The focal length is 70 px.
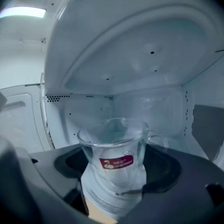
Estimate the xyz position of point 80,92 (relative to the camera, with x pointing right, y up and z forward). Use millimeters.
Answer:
(-87, 55, 170)

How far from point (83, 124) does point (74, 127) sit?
3.1cm

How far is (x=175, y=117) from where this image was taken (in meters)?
0.161

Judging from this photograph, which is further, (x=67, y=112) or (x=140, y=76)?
(x=67, y=112)

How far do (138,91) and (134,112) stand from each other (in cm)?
8.5

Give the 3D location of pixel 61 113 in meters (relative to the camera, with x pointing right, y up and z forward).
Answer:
(-0.134, -0.004, 0.154)

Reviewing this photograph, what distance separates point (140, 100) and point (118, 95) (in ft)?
0.340

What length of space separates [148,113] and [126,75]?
0.161 m

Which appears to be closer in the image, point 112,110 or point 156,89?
point 156,89

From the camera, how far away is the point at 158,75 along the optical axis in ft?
0.409

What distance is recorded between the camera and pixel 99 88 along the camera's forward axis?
19.0 cm

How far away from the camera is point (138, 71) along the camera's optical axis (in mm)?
121

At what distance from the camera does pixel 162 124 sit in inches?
7.71

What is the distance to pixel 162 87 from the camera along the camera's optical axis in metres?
0.172

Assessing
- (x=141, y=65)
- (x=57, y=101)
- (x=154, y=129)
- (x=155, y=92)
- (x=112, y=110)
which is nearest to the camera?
(x=141, y=65)

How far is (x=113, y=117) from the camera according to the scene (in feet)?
1.066

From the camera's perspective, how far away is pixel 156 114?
0.207 metres

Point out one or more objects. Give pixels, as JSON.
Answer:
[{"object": "clear glass cup", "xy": [115, 150]}]
